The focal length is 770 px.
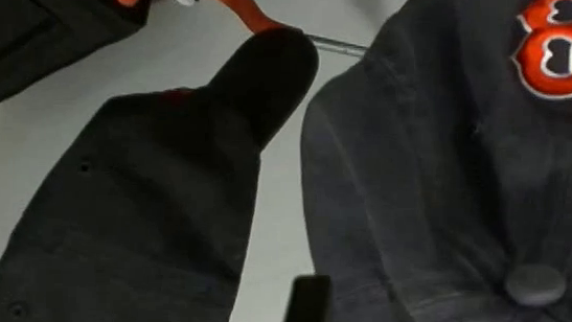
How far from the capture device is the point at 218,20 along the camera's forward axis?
129.2cm

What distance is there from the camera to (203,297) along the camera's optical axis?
371mm

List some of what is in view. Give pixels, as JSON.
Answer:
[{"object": "cap", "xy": [533, 191]}]

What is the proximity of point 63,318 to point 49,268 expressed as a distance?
2.3cm

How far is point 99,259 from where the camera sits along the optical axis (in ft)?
1.19

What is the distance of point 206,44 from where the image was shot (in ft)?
4.22

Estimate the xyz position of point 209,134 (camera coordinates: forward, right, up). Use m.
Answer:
(0.399, -0.037, 0.013)

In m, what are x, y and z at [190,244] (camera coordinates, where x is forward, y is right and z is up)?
(0.374, -0.044, -0.040)

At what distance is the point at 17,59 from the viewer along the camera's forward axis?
1.37 metres

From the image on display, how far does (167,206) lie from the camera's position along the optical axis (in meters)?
0.37

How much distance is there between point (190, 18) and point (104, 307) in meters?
1.05

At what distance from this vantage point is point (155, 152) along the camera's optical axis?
0.38 metres

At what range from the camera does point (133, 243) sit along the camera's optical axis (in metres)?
0.37
